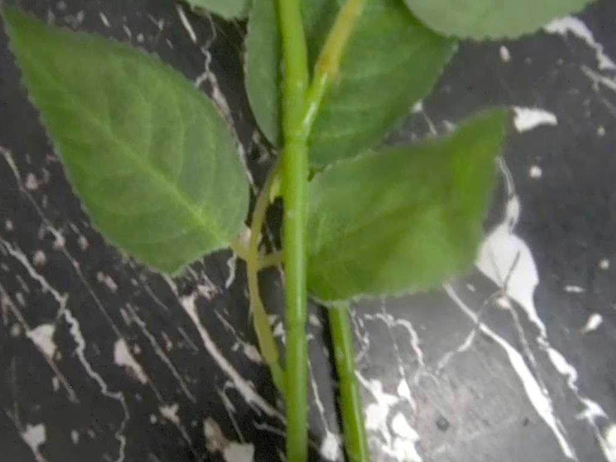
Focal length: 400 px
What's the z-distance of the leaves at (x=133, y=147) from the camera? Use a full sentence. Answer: Along the camera's viewing axis, the leaves at (x=133, y=147) is 75 mm out.
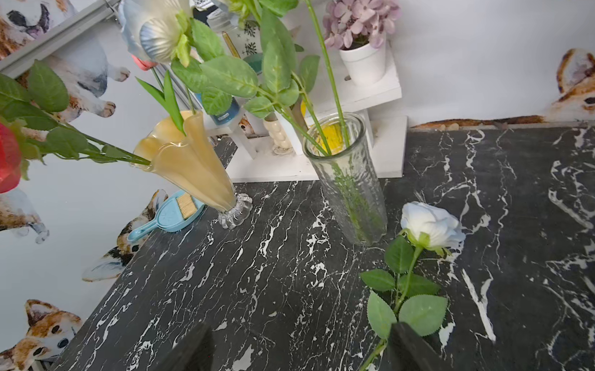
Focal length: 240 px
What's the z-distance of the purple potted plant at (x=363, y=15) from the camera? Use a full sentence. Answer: Along the camera's viewing axis, the purple potted plant at (x=363, y=15) is 311 mm out.
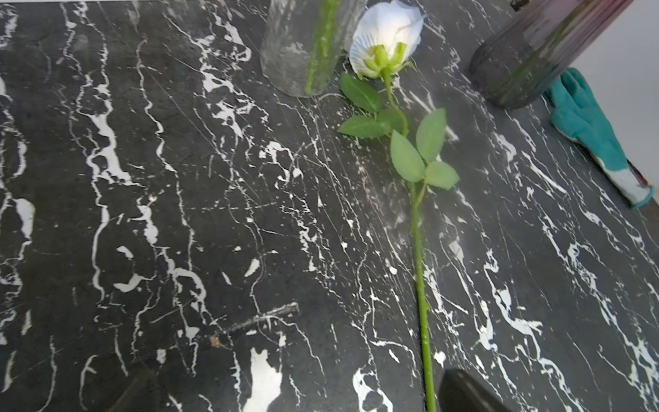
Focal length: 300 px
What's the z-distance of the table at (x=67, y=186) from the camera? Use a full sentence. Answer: Along the camera's viewing axis, the table at (x=67, y=186) is 190 mm out.
